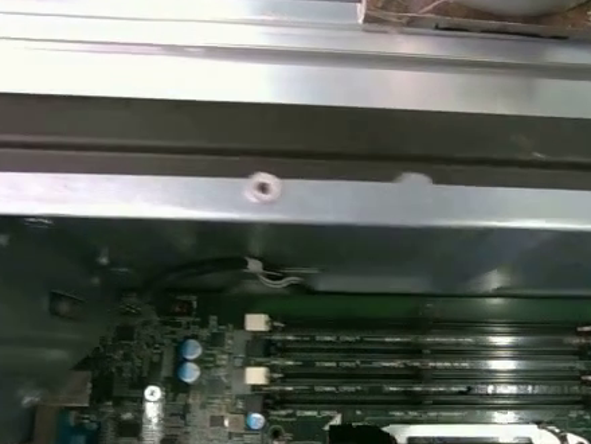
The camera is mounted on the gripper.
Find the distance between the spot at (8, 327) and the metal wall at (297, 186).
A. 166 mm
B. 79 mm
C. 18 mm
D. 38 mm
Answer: B. 79 mm
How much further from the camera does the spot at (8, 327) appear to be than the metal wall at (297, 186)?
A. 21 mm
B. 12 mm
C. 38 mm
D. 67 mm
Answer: C. 38 mm
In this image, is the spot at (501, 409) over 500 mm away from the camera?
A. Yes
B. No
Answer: B. No
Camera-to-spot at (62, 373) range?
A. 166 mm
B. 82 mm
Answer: A. 166 mm
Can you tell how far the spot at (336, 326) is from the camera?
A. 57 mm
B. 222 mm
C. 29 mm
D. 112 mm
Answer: B. 222 mm
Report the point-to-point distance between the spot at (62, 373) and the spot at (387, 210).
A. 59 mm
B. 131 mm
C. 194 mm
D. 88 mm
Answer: B. 131 mm
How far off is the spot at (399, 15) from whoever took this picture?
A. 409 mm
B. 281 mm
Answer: B. 281 mm
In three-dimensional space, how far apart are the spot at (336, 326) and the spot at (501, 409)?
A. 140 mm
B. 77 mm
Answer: B. 77 mm
